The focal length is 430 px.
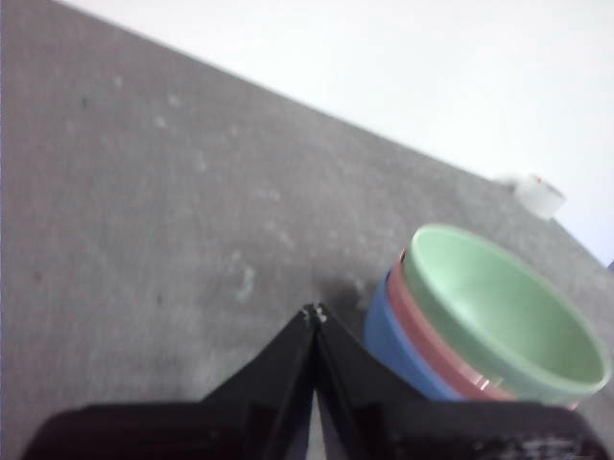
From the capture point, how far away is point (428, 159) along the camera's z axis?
0.976 meters

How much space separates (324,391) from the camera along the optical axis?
0.104 m

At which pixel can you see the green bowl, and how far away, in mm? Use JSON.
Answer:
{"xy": [498, 311], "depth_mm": 366}

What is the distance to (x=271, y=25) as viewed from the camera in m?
0.736

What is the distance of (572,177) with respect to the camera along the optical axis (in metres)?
1.164

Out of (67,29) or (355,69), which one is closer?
(67,29)

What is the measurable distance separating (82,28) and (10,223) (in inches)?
17.22

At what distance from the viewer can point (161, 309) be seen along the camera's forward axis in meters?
0.297

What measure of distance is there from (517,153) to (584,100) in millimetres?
180

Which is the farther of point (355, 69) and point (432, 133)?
point (432, 133)

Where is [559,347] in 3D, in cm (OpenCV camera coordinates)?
(18.4, 8.8, 32.8)

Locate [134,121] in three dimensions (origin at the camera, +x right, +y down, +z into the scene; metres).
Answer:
(-0.197, -0.120, 0.480)

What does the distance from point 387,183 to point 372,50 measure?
26.9 cm

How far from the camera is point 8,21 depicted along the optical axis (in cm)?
51.6

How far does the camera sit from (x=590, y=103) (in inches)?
39.85

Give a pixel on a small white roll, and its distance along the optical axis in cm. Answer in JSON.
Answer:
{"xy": [537, 195], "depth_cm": 105.2}

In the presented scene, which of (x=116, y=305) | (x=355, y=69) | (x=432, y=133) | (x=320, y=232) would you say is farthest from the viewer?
(x=432, y=133)

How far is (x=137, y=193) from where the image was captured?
1.261 feet

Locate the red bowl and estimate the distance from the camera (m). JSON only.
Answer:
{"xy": [426, 336], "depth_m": 0.251}

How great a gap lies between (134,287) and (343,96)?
65.7 centimetres
